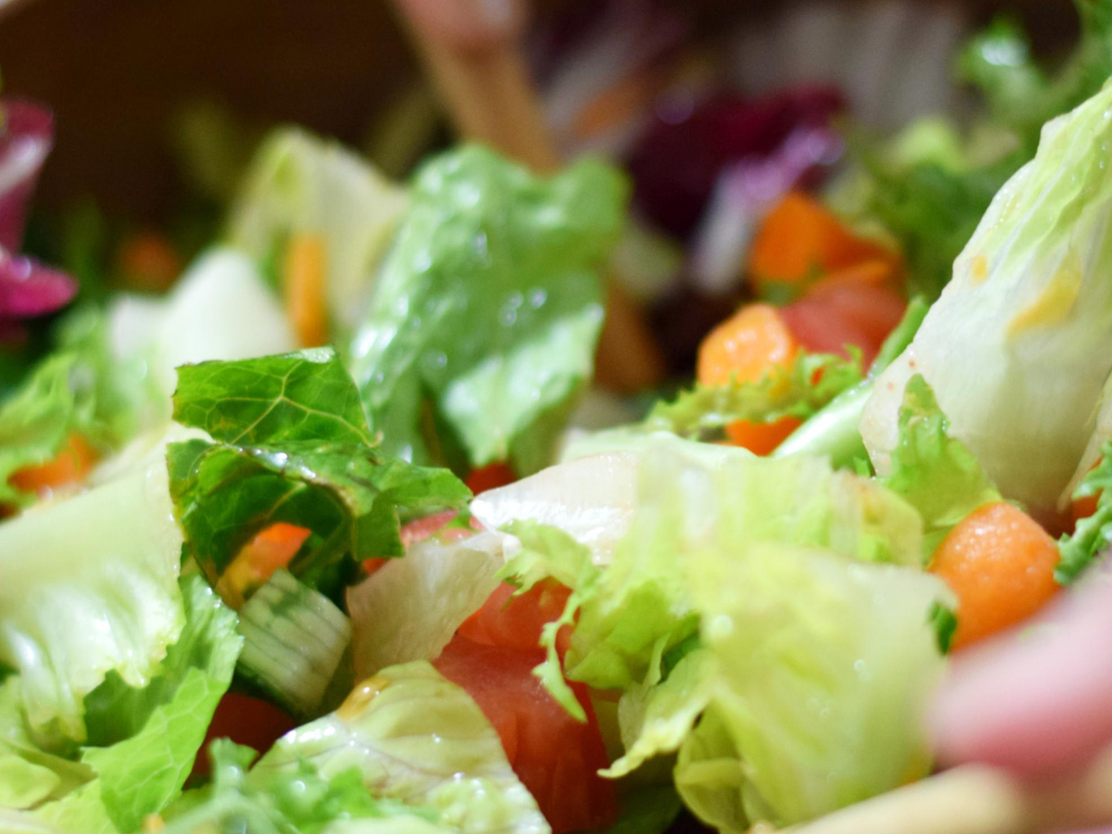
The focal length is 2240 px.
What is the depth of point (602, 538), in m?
0.34
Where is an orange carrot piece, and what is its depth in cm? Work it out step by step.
Pixel: (751, 363)
Opposite edges: (745, 307), (758, 456)
Span in pixels = √((758 − 745)² + (456 − 307)²) = 150 px
Real span ≈ 2.5 cm
Depth = focal length × real span ÷ span in pixels = 2240 × 2.5 ÷ 150 = 37.3 cm
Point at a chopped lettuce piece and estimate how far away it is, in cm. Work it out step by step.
Pixel: (674, 528)
Opposite edges: (513, 576), (899, 498)
Span in pixels = √((899 − 513)² + (576 − 498)²) = 394 px
Real span ≈ 5.7 cm
Depth = focal length × real span ÷ span in pixels = 2240 × 5.7 ÷ 394 = 32.4 cm
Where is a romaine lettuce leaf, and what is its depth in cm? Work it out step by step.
Pixel: (486, 308)
Opposite edges: (422, 459), (581, 161)
Span in pixels = √((581 − 422)² + (459 − 161)²) = 338 px
Real span ≈ 6.1 cm
Depth = focal length × real span ÷ span in pixels = 2240 × 6.1 ÷ 338 = 40.4 cm
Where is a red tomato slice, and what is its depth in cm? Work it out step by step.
Pixel: (532, 709)
Opposite edges: (486, 602), (587, 828)
Span in pixels = √((587 − 486)² + (828 − 602)²) = 248 px
Real span ≈ 3.6 cm
Depth = focal length × real span ÷ span in pixels = 2240 × 3.6 ÷ 248 = 32.5 cm
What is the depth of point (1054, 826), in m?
0.27
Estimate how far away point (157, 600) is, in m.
0.35
